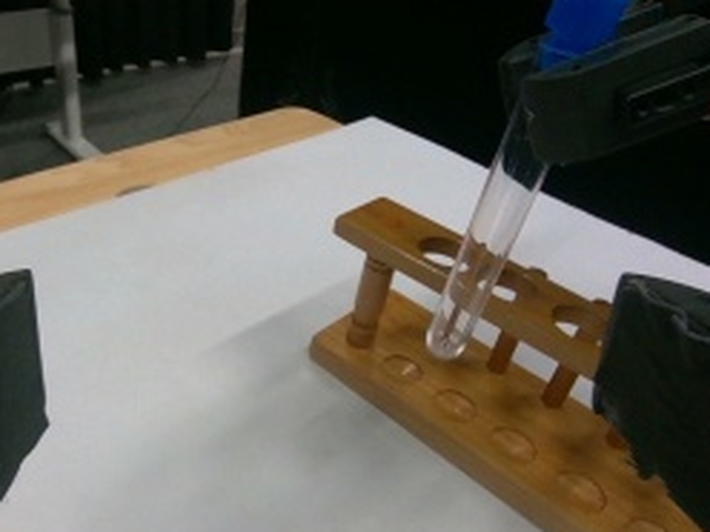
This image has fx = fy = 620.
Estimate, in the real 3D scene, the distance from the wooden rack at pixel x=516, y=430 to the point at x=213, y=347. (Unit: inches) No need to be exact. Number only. 6
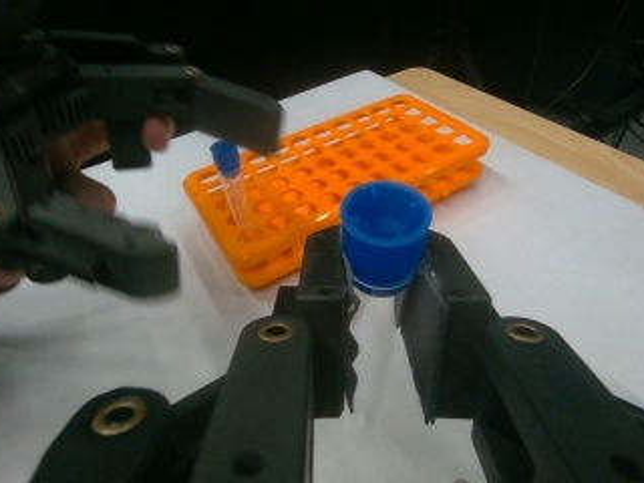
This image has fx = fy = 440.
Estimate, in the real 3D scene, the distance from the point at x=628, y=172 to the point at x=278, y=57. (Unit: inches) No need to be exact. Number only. 37
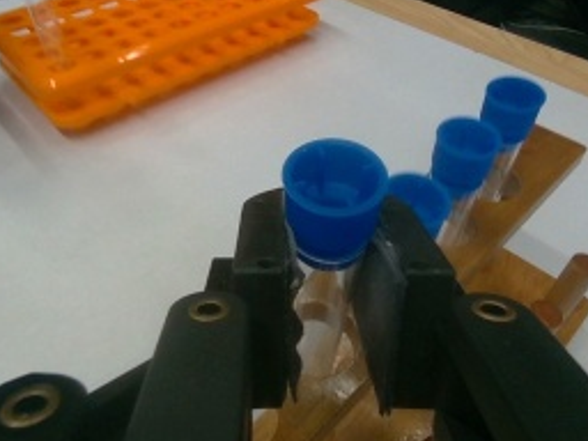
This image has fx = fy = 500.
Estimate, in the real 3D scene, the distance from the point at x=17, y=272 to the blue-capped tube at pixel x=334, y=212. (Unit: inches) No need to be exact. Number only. 9
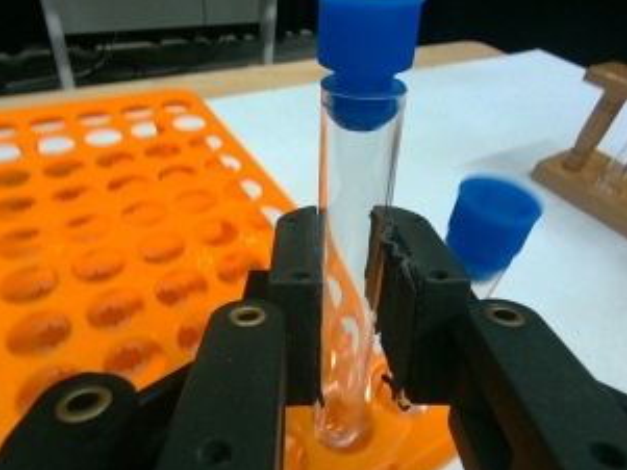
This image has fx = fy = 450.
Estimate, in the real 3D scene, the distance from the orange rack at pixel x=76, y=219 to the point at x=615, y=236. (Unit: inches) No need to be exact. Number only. 13
